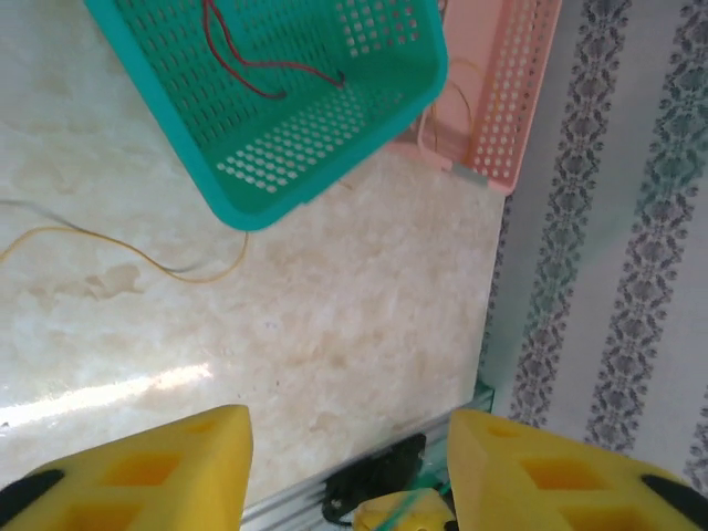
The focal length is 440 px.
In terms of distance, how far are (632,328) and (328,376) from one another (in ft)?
1.58

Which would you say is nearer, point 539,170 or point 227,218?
point 227,218

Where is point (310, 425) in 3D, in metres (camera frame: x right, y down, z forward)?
(-0.044, 0.190, 0.529)

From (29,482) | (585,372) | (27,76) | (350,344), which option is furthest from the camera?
(585,372)

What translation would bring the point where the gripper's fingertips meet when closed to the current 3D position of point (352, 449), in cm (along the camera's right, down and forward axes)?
(0.7, 21.2, 49.9)

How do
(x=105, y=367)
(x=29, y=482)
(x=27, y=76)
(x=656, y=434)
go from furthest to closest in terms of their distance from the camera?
1. (x=656, y=434)
2. (x=105, y=367)
3. (x=27, y=76)
4. (x=29, y=482)

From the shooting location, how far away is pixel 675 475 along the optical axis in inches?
24.90

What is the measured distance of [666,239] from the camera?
0.62 m

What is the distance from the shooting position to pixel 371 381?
1.924ft

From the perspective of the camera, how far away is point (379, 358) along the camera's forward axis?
1.933 ft

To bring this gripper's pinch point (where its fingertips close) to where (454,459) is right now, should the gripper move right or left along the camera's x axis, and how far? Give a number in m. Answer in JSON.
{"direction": "right", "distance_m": 0.022}

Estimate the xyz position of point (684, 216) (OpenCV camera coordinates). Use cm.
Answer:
(47.3, -7.4, 60.3)

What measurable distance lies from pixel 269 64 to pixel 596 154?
551 mm

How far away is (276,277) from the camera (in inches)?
17.65

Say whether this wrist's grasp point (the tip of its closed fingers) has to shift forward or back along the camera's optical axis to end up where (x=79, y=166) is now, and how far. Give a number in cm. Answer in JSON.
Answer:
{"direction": "forward", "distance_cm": 21.9}

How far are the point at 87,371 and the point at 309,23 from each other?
362mm

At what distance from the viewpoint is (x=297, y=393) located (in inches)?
19.77

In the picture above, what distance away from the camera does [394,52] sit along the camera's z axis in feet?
1.32

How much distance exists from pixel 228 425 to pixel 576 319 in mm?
760

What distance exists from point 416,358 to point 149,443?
23.53 inches

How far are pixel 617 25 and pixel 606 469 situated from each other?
2.604ft

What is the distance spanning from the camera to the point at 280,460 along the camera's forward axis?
1.664 feet

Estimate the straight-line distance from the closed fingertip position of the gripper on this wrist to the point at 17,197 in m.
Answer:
0.31

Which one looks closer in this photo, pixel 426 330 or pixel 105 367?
pixel 105 367

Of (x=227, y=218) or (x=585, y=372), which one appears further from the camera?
(x=585, y=372)

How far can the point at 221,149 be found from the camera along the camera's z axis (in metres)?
0.37

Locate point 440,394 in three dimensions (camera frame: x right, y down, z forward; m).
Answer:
(0.155, 0.206, 0.715)
